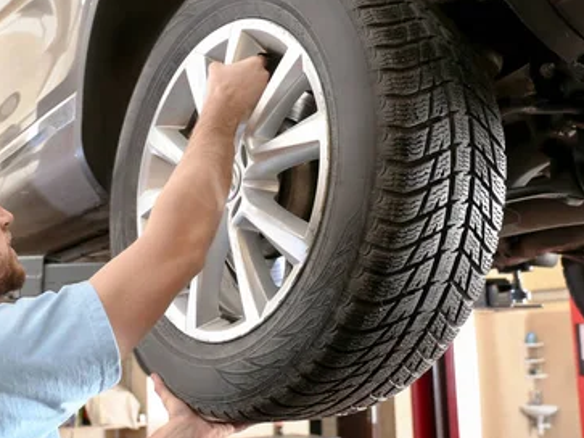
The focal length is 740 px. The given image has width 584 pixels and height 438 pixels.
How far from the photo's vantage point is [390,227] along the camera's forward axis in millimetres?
835

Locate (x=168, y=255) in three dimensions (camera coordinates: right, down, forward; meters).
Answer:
(-0.13, 0.04, 0.80)

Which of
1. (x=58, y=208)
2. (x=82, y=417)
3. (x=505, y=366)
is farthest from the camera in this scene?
(x=505, y=366)

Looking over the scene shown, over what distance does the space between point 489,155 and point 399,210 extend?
16 centimetres

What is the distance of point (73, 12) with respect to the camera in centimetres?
151

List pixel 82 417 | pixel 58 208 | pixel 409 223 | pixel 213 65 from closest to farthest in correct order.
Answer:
pixel 409 223 < pixel 213 65 < pixel 58 208 < pixel 82 417

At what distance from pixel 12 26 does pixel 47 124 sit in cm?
44

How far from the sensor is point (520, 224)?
5.55ft

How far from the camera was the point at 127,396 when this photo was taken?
5269mm

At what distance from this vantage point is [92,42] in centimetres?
138

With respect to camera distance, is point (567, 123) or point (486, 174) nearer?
point (486, 174)

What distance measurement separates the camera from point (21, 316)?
27.7 inches

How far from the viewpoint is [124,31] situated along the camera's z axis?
1.42 m

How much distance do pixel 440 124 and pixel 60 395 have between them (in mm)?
508

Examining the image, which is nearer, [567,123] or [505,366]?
[567,123]

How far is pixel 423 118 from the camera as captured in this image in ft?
2.80

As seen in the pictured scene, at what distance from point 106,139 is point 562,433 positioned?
731 centimetres

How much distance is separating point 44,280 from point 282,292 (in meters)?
0.92

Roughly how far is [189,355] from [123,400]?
4.44 metres

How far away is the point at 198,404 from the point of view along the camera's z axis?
3.45ft

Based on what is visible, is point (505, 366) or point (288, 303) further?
point (505, 366)

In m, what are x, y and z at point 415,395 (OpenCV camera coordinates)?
(0.51, 0.72, 3.01)

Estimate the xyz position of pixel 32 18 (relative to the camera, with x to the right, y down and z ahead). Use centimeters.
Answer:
(-60, -47, 171)
